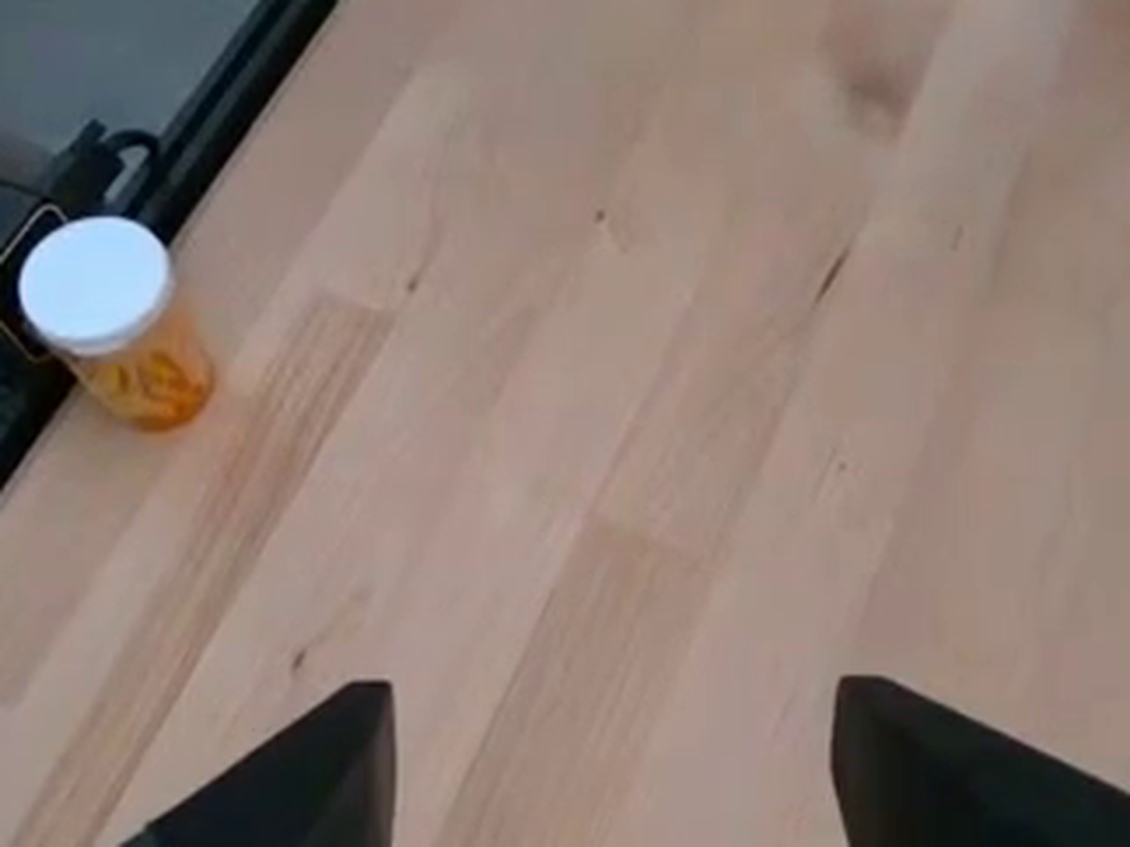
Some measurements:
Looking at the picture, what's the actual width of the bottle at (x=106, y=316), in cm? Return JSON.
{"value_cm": 4.2}

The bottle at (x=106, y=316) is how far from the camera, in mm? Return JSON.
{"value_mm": 341}

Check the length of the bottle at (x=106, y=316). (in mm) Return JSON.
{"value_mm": 74}

